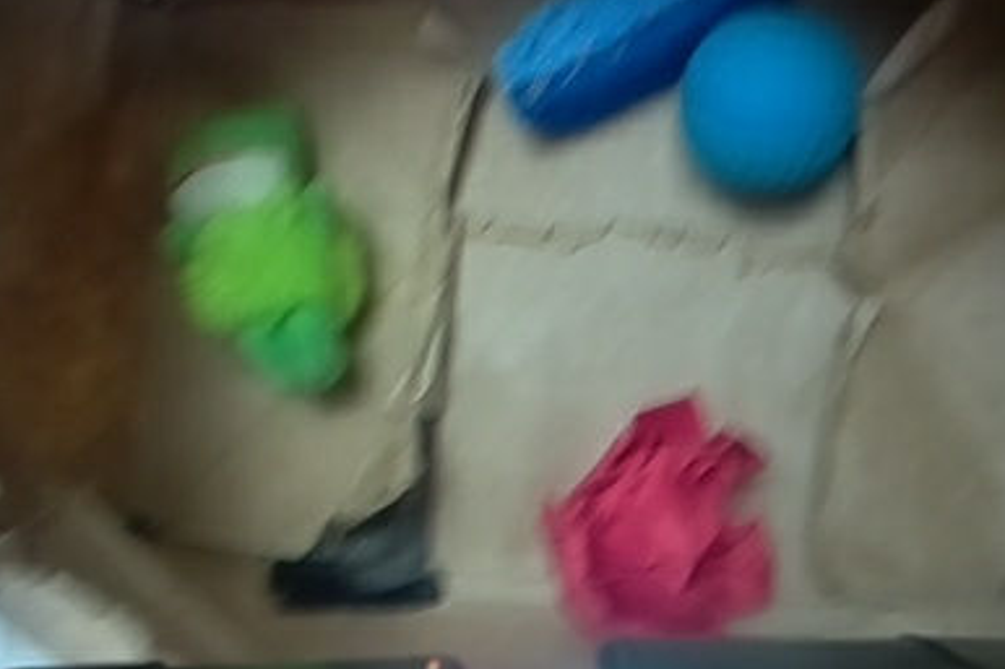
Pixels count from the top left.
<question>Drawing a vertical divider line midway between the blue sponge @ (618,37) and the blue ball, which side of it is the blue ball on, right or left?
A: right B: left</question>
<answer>A</answer>
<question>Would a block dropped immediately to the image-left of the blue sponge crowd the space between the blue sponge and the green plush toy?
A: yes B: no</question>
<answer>A</answer>
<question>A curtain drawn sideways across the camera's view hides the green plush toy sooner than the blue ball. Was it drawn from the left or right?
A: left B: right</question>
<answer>A</answer>
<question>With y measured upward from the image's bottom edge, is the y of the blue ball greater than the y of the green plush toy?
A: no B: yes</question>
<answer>B</answer>
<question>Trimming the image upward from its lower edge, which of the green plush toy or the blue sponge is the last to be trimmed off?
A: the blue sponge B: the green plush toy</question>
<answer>A</answer>
